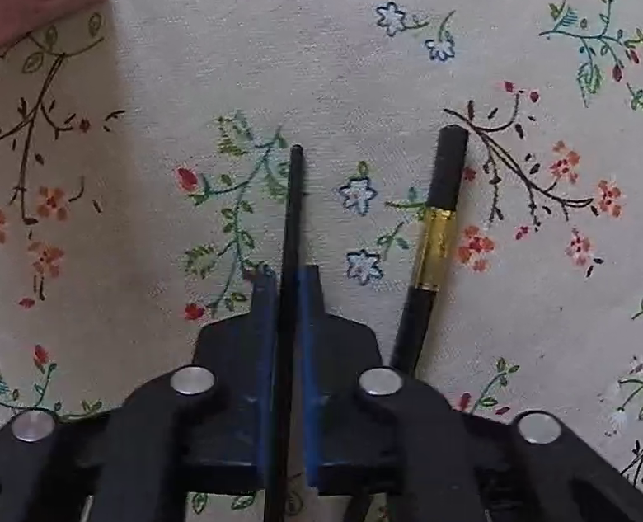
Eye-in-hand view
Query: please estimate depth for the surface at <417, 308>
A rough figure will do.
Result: 13 centimetres
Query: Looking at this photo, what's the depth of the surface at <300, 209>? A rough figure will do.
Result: 13 centimetres
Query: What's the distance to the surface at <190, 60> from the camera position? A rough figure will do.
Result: 12 centimetres
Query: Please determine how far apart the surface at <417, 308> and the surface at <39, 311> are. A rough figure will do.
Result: 10 centimetres
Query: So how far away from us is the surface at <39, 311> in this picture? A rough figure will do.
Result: 12 centimetres
